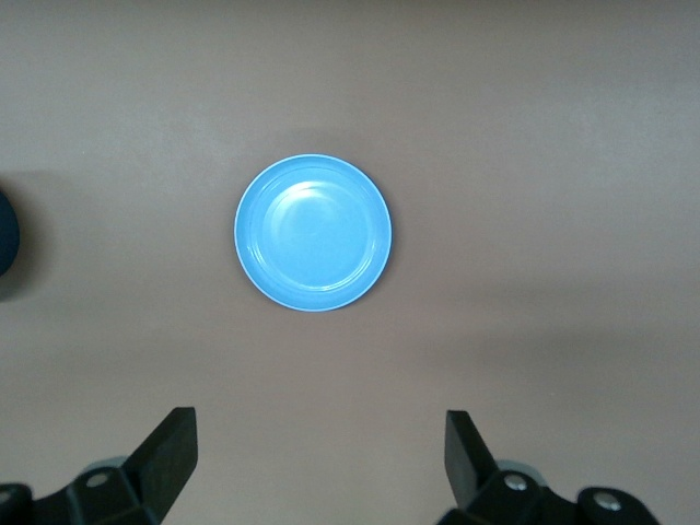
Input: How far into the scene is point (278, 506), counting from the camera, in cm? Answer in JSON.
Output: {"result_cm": 62}
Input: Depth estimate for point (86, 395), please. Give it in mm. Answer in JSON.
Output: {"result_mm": 603}
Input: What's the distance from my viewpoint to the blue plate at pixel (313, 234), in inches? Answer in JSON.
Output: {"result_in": 22}
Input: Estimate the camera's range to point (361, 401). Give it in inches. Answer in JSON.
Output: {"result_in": 23}
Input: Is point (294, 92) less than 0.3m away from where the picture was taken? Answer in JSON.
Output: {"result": false}
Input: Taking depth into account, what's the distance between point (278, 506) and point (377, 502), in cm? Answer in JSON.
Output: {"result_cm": 15}
